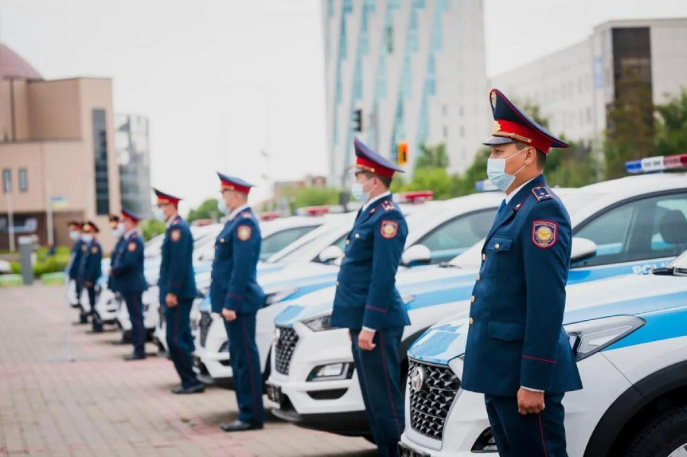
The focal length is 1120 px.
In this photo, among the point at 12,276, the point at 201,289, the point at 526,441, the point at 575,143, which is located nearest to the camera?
the point at 526,441

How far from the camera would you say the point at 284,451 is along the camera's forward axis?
27.1 feet

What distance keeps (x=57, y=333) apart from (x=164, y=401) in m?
10.1

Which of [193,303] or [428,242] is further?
[193,303]

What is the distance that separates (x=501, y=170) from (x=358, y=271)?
2606 millimetres

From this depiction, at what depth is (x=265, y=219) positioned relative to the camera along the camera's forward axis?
1714 cm

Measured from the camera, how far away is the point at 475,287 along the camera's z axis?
4.46 m

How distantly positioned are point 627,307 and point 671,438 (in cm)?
56

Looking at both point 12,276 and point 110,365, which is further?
point 12,276

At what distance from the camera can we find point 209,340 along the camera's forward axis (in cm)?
994

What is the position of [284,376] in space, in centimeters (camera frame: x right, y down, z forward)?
(-41, 104, 780)

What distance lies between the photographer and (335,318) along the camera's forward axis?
22.6 feet

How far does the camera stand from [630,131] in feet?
185

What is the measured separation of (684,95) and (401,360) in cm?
4988

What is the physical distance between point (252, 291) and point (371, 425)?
2275mm

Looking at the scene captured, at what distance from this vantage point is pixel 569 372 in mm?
4273

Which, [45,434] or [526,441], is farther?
[45,434]

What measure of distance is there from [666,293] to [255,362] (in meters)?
4.79

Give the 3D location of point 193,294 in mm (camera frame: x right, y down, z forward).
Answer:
(-1487, 660, 11094)

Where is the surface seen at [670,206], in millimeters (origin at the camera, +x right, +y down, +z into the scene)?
(2033, -137, 6930)

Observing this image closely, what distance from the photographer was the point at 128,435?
30.6ft

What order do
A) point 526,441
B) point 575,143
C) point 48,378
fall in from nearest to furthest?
point 526,441, point 48,378, point 575,143

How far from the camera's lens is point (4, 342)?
19.2 meters
